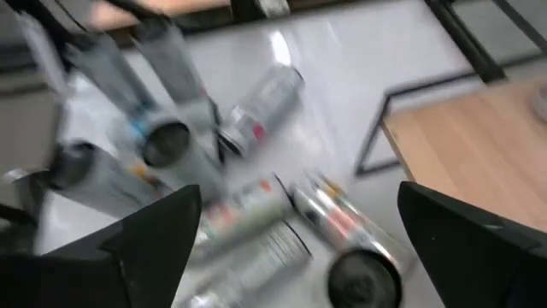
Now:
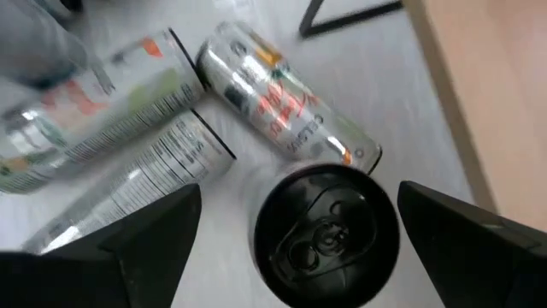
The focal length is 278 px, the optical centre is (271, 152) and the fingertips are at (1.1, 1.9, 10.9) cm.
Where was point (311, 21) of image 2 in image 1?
[361, 167]
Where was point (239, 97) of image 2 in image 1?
[314, 215]
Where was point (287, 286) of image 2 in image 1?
out of view
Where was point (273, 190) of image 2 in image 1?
[332, 268]
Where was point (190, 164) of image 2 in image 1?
[283, 256]
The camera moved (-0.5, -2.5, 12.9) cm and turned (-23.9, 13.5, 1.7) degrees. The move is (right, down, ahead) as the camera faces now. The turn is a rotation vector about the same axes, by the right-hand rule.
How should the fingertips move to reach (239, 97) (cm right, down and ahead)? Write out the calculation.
Match in image 1: (314, 215)
Lens distortion: small
Without the rotation = (314, 215) rotated by (23.9, -13.5, -1.7) degrees = (247, 96)
Shift in x = 247 - 239 = 8 px, too small to triangulate
Estimated depth: about 21.7 cm
Right of the camera = (x - centre x) * depth / focal length = (239 - 271) * 21.7 / 278 = -2.5 cm
Down from the camera = (y - centre y) * depth / focal length = (97 - 152) * 21.7 / 278 = -4.3 cm
From the fingertips = (right, down, depth) - fingertips = (-2.5, -4.3, 21.7) - (1.1, 1.9, 10.9) = (-3.6, -6.2, 10.8) cm
Between the fingers? no
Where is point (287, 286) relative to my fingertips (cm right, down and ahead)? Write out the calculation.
Match in image 1: out of view, so can't triangulate
Estimated depth: about 10.0 cm
Right of the camera = (x - centre x) * depth / focal length = (287 - 271) * 10.0 / 278 = 0.6 cm
Down from the camera = (y - centre y) * depth / focal length = (286 - 152) * 10.0 / 278 = 4.8 cm
From the fingertips = (right, down, depth) - fingertips = (0.6, 4.8, 10.0) - (1.1, 1.9, 10.9) = (-0.5, 2.9, -0.9) cm
Between the fingers? no
